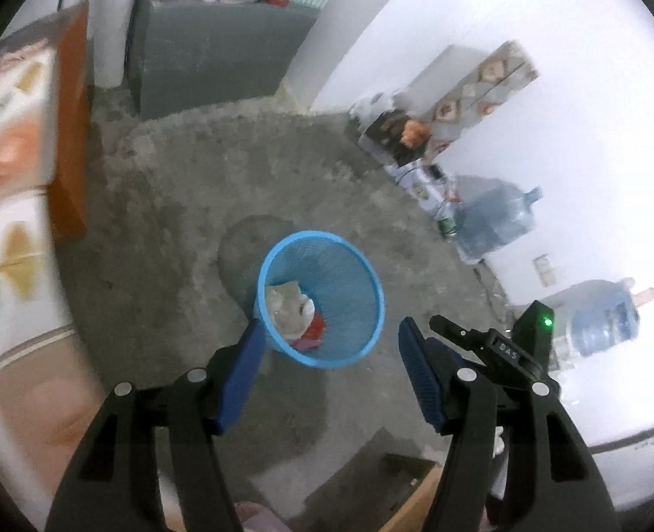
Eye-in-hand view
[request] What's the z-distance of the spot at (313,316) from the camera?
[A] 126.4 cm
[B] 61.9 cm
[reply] [B]
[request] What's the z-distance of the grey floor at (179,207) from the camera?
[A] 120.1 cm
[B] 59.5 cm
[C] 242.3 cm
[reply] [B]
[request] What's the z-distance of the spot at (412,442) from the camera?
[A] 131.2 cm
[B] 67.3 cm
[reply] [B]
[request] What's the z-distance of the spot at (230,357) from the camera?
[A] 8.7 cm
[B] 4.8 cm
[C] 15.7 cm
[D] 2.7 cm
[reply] [A]
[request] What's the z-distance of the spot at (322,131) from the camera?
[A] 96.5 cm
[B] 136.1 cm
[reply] [A]
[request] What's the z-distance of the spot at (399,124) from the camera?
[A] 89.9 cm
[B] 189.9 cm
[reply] [A]
